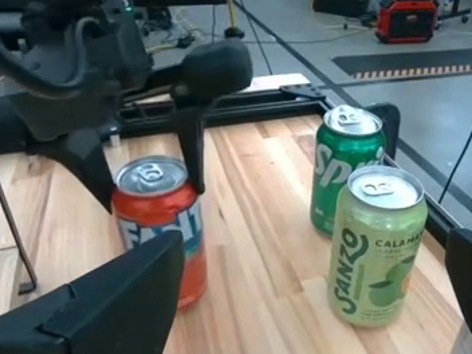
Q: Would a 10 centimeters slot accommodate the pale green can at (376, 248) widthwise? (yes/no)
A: yes
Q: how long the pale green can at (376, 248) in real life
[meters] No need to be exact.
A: around 0.13 meters
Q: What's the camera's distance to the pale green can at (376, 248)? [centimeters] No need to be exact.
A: around 30 centimeters
